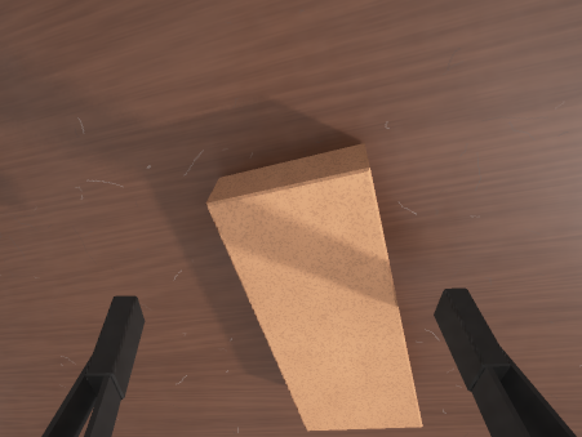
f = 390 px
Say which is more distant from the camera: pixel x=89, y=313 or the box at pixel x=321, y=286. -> Pixel x=89, y=313.
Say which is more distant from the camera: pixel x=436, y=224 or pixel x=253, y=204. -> Pixel x=436, y=224.
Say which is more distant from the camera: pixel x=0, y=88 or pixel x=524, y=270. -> Pixel x=524, y=270.
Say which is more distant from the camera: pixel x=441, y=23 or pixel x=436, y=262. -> Pixel x=436, y=262.
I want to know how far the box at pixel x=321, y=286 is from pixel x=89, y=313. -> ~4.9 in.
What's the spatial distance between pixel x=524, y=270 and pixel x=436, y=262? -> ~1.2 in.
